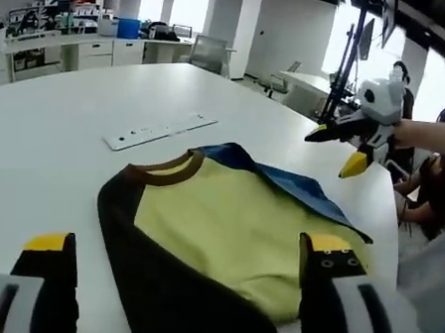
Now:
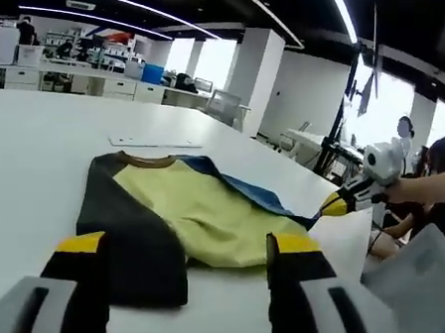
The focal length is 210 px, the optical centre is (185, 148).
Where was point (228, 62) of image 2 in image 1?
[205, 5]
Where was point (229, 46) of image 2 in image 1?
out of view
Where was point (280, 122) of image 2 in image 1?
[267, 61]
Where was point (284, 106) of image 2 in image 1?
[269, 45]
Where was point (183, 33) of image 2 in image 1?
out of view
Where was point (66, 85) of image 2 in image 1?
[38, 58]
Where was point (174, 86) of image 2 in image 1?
[153, 37]
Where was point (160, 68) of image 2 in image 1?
[136, 22]
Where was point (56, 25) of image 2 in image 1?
[17, 1]
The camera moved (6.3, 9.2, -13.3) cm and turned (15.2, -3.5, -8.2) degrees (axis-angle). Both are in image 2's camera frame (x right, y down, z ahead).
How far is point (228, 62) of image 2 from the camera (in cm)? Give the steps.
Match in image 1: (205, 5)
Lens distortion: too large to triangulate
Estimated depth ≈ 524.3 cm
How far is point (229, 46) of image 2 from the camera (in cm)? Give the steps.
Match in image 1: out of view, so can't triangulate
Estimated depth ≈ 520.6 cm
